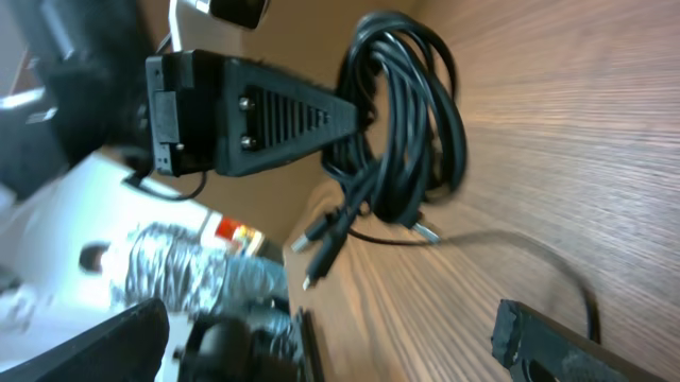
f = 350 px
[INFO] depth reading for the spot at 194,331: 38 centimetres
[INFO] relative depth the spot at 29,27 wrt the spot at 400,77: 7 centimetres
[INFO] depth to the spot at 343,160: 19 centimetres
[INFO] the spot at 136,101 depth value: 22 centimetres
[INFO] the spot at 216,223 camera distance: 249 centimetres
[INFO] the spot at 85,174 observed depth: 233 centimetres
